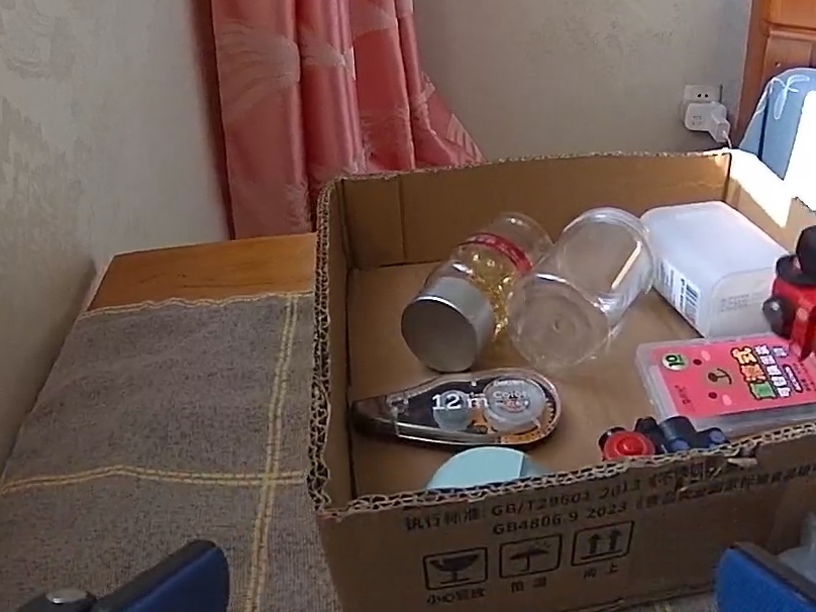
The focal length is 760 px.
1. If I put my fingers on the right side of the silver lid at (444, 318), from the camera's view, are they between the silver lid at (444, 318) and the white bottle at (714, 259)?
Yes
2. If the silver lid at (444, 318) is going to bump into the white bottle at (714, 259) by moving sideways, it has to move which way in the picture, left or right?
Right
3. If the camera wanted to lean toward the cardboard box at (591, 537), which way would it lean, left or right?
Right
